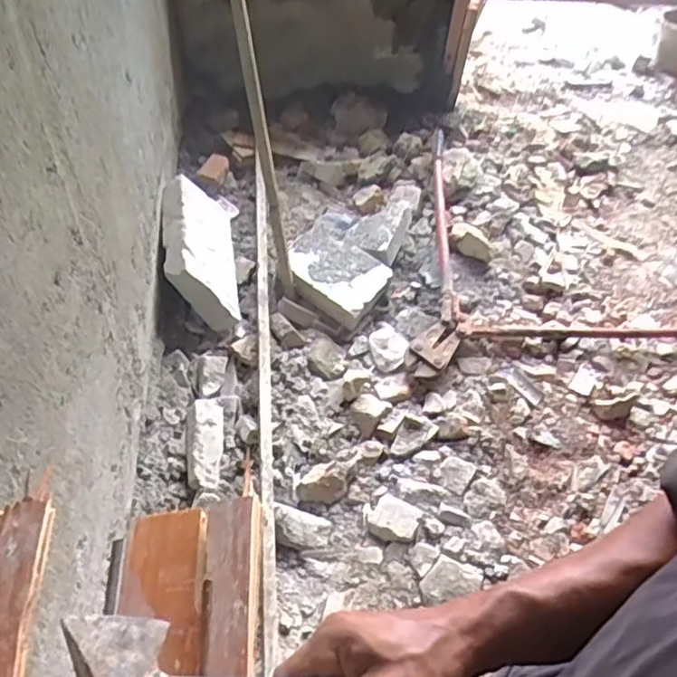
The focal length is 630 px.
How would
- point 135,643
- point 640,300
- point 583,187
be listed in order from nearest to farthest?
point 135,643
point 640,300
point 583,187

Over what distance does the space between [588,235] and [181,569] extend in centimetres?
175.6

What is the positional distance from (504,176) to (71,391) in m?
1.540

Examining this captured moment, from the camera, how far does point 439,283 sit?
169.8 centimetres

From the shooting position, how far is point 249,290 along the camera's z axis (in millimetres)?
1653

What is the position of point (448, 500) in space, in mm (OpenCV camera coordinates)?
(238, 350, 1367)

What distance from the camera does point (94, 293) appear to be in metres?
1.042

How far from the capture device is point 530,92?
98.52 inches

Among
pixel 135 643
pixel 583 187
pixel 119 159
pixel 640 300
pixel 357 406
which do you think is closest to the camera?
pixel 135 643

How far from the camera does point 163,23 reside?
1.810 metres

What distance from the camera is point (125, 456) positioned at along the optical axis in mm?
1195

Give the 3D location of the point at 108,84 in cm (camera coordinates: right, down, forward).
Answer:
(-42.6, -47.0, 116.9)

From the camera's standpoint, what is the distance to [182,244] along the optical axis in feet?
4.967

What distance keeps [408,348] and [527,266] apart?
48.9 centimetres

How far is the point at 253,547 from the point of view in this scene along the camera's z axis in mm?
455

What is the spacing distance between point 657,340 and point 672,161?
3.133ft

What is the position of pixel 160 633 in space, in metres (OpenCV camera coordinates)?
(-0.097, 0.161, 0.344)

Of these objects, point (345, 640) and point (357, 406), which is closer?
point (345, 640)

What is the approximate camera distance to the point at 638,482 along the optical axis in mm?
1435

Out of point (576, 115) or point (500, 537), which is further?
point (576, 115)

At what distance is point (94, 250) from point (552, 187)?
1.479 meters

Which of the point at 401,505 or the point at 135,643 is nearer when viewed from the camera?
the point at 135,643

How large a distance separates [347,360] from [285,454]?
0.299 meters
